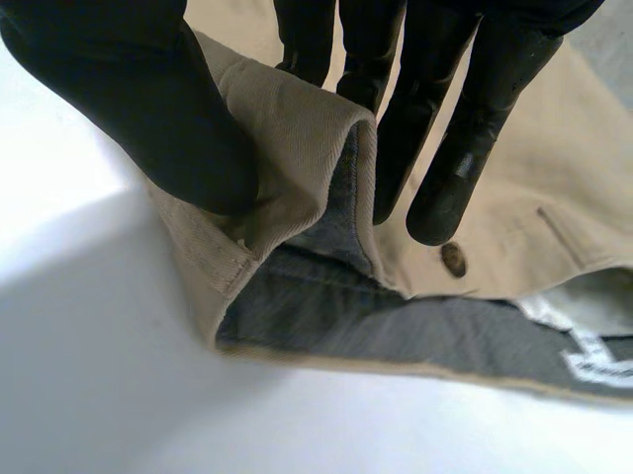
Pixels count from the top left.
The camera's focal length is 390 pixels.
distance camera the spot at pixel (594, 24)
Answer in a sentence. The camera sees the spot at pixel (594, 24) at a depth of 51.4 centimetres.
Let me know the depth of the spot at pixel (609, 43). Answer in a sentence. From where the picture was taken, the spot at pixel (609, 43) is about 51.3 centimetres away.
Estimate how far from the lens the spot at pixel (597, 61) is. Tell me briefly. The depth at the spot at pixel (597, 61) is 52.6 centimetres.
